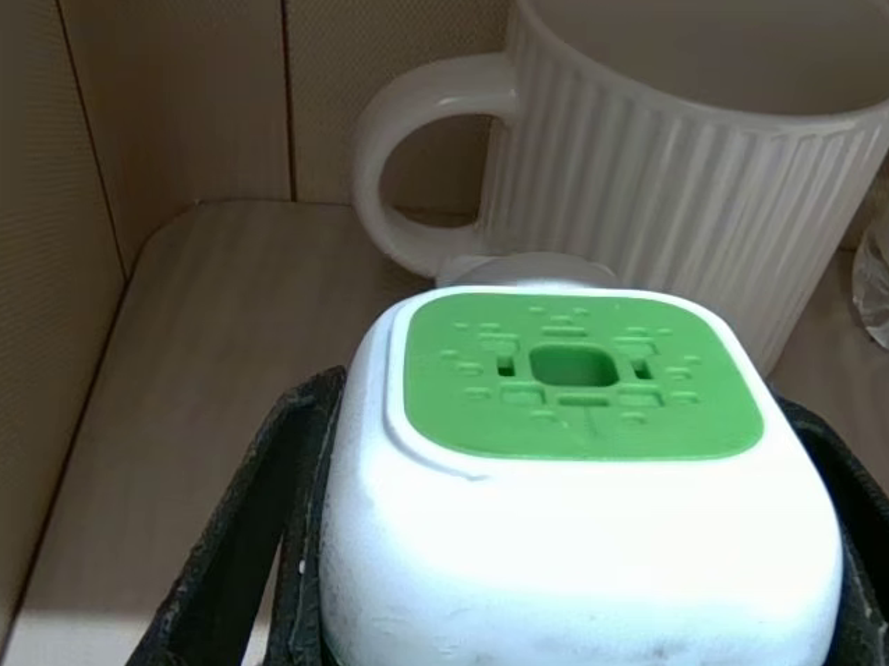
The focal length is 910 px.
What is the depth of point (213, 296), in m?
0.279
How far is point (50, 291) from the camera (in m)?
0.223
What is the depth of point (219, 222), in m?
0.299
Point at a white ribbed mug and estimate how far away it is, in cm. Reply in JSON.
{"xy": [679, 159], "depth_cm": 19.3}
